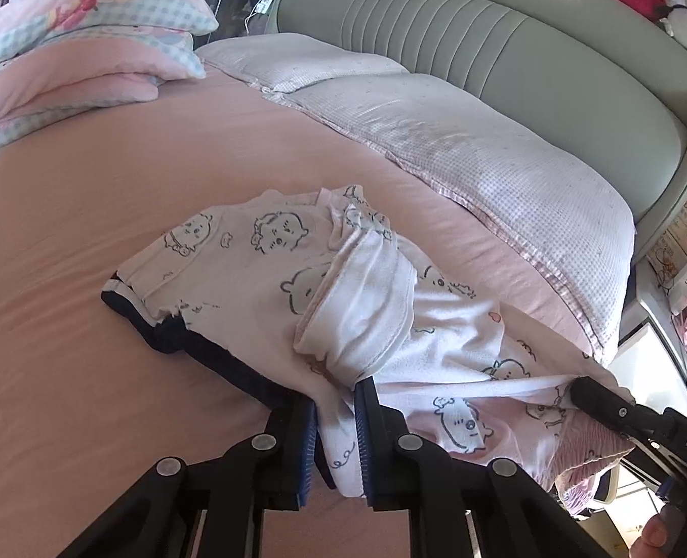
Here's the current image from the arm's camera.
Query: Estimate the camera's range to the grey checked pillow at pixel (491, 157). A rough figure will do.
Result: 360 millimeters
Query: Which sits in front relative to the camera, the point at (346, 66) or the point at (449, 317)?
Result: the point at (449, 317)
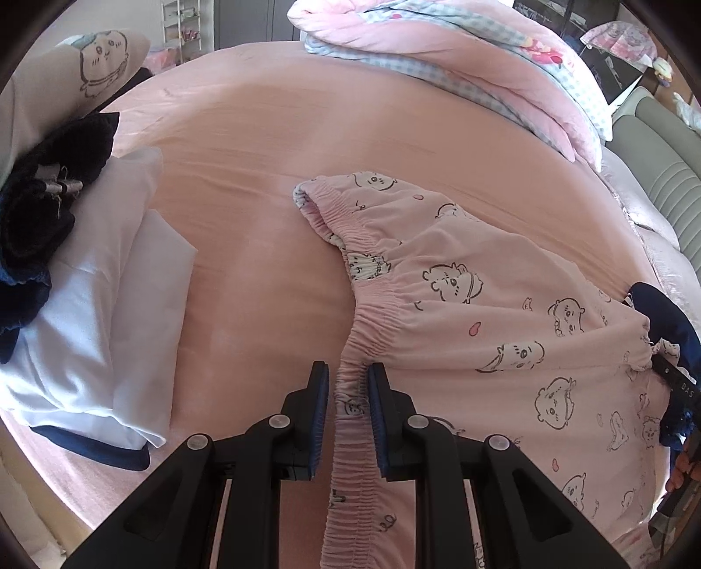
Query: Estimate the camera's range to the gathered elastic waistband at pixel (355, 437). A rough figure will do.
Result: 107 millimeters
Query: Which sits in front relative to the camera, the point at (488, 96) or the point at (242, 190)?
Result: the point at (242, 190)
